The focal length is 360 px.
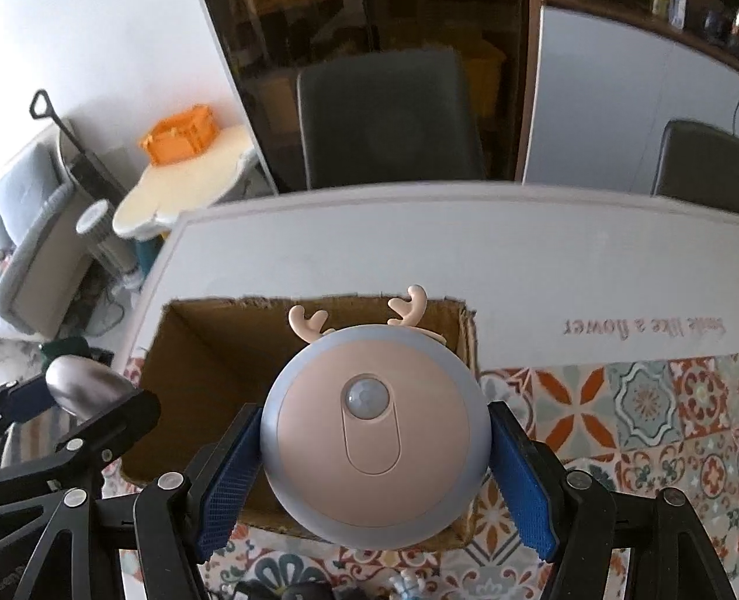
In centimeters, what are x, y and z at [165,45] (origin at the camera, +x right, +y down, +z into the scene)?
(-83.3, -105.4, 101.9)

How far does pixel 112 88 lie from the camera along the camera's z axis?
113.8cm

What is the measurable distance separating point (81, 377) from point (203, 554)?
0.364 feet

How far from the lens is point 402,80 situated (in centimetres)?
67.2

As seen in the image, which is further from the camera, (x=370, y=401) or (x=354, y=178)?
(x=354, y=178)

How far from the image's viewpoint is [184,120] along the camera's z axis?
122.4cm

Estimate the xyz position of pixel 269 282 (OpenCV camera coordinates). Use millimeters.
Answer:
(-133, -24, 465)

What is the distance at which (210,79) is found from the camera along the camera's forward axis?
1.178 meters

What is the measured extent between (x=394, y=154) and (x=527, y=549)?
76.5 cm

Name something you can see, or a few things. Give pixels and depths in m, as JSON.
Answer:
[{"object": "patterned tile runner", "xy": [661, 409], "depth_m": 0.285}, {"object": "small figurine", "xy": [412, 596], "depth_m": 0.218}]

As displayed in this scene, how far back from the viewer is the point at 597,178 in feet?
2.953

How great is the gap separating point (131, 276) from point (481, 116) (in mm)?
1579

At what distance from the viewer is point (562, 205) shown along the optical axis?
0.472 meters

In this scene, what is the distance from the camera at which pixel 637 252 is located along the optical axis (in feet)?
1.327

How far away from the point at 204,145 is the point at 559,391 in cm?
145.0

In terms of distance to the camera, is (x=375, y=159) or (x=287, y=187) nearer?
(x=375, y=159)

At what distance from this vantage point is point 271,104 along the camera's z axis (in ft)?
3.402
